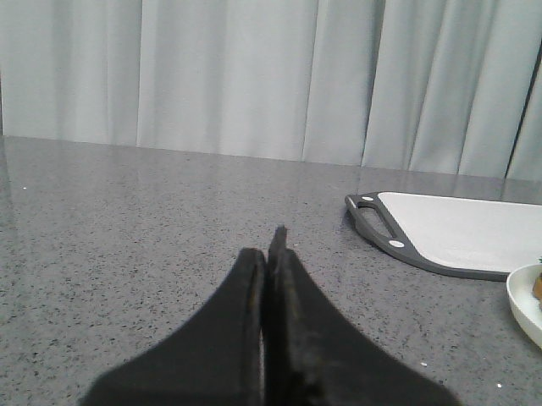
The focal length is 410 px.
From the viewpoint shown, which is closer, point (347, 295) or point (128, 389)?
point (128, 389)

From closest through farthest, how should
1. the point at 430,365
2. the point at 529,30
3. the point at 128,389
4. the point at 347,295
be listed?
the point at 128,389 → the point at 430,365 → the point at 347,295 → the point at 529,30

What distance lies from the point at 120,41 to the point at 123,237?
46.3 cm

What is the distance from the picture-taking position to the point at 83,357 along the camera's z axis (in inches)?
9.78

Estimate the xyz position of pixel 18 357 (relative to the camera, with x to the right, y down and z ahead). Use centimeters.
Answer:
(-14.8, 10.1, 24.3)

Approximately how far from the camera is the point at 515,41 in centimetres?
73.1

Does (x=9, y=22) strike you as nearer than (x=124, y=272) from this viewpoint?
No

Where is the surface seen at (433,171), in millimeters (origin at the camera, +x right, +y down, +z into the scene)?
(315, -25, 815)

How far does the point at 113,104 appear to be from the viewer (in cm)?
77.5

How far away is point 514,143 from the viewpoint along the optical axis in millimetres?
799

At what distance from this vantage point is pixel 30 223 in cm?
42.5

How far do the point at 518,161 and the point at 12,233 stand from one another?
833 millimetres

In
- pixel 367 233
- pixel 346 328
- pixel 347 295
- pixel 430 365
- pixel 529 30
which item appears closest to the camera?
pixel 346 328

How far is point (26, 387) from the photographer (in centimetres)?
22.2

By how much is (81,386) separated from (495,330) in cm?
28.3

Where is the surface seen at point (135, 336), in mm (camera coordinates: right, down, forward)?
(-88, 98, 270)

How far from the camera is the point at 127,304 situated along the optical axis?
0.995 ft

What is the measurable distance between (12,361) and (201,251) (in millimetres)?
179

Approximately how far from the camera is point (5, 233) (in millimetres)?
398

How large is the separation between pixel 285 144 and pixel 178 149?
20.8cm

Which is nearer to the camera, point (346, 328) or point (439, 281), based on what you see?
point (346, 328)

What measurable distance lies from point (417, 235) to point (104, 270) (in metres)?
0.325

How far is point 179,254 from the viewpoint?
387mm
